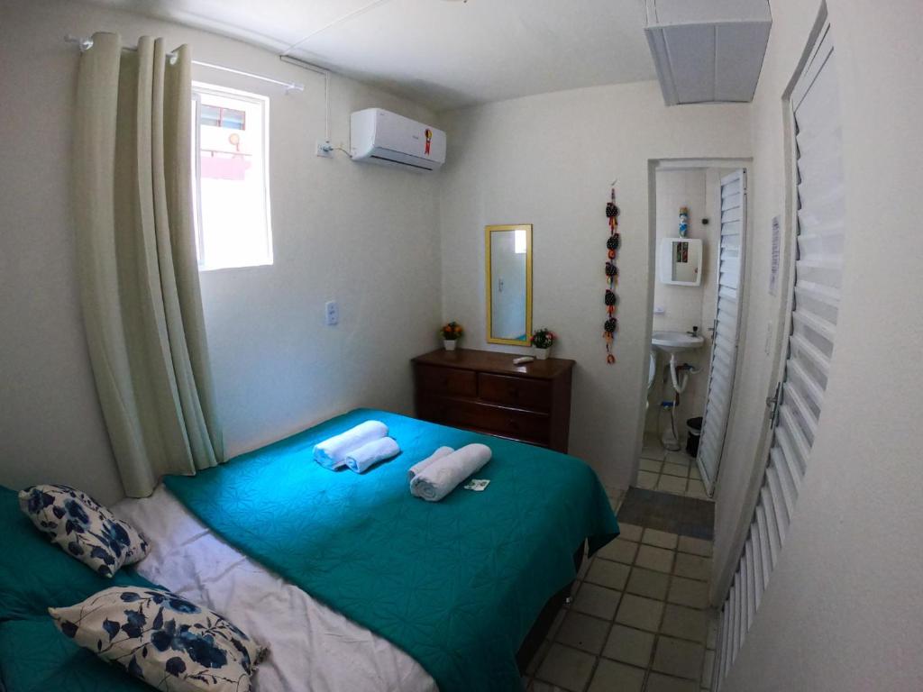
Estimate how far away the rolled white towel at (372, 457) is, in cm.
225.8
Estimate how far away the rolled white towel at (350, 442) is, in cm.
232.2
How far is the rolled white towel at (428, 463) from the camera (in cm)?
212.9
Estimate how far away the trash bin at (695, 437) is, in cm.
376.4
